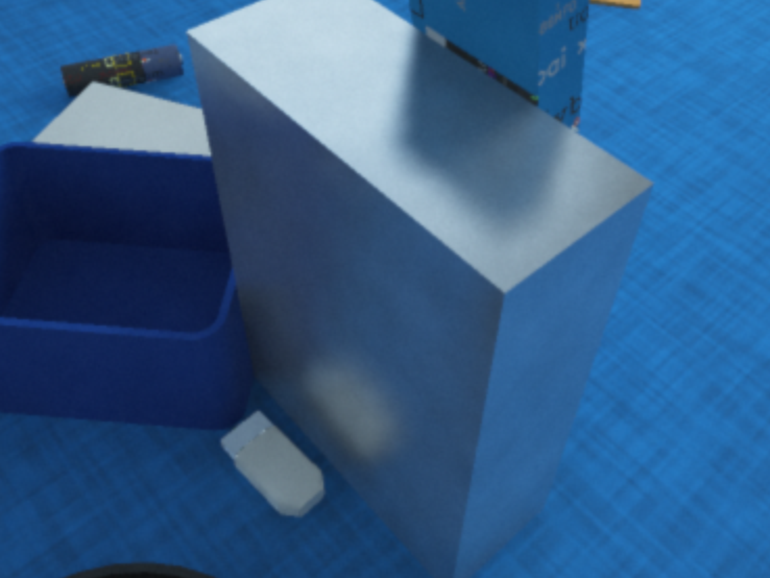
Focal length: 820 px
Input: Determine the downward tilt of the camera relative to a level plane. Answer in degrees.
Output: about 51 deg
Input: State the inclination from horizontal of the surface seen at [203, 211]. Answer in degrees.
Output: about 90 deg
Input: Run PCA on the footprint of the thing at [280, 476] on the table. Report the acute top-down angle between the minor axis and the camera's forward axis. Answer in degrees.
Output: about 45 deg
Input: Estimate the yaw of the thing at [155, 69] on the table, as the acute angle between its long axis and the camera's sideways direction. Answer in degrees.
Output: about 21 deg
